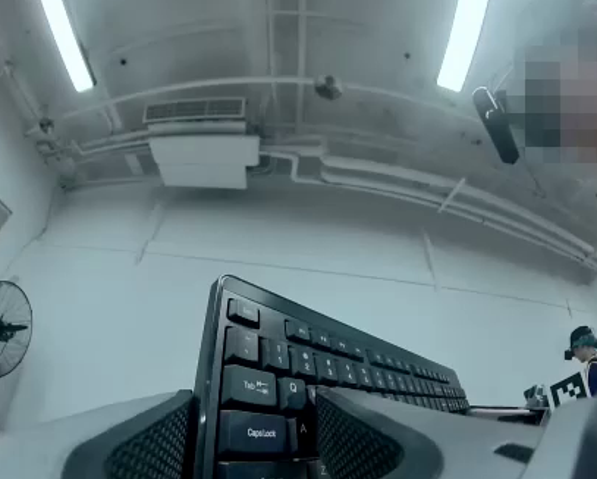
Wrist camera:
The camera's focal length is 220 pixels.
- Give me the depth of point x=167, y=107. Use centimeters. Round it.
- 149cm
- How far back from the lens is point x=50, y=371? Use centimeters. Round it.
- 62cm
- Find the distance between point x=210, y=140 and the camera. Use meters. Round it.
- 1.60m
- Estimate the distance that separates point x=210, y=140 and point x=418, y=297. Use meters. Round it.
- 1.90m
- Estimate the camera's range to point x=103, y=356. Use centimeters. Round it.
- 76cm
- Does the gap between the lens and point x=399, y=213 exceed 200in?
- No
